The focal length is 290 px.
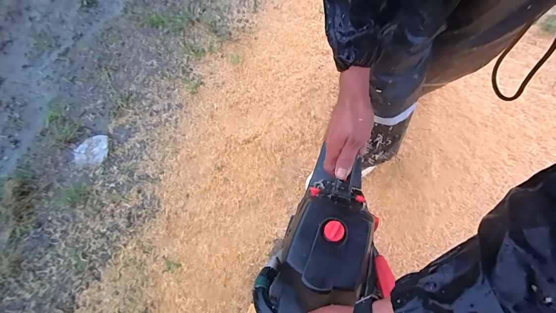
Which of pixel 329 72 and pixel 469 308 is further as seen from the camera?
pixel 329 72

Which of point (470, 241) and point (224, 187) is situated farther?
point (224, 187)

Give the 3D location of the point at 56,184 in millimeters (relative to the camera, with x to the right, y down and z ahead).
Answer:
(-867, 111, 1141)

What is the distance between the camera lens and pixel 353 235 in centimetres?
39.4

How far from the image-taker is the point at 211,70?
136.2 centimetres

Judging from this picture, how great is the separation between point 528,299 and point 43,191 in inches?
55.44

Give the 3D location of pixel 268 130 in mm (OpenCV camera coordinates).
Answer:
(-37, -98, 1103)

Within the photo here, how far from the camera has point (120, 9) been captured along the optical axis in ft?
5.987

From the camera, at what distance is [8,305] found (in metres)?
0.920

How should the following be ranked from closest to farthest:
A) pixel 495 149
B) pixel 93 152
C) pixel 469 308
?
pixel 469 308 < pixel 495 149 < pixel 93 152

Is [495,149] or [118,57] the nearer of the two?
[495,149]

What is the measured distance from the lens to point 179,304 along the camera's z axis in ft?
2.837

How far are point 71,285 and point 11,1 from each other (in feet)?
7.053

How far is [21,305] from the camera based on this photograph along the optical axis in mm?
913

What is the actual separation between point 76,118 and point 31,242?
547 mm

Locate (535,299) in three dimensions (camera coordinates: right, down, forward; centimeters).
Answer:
(18.8, 10.5, 21.3)

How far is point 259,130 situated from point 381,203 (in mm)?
506

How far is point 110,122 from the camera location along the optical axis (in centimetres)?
125.5

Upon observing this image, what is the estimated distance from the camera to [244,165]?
106.3cm

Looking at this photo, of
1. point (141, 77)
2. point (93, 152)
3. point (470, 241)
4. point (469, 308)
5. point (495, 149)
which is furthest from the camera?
point (141, 77)

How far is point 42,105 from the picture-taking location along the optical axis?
4.464 ft

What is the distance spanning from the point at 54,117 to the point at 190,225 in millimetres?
862

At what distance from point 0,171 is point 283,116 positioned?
46.21 inches
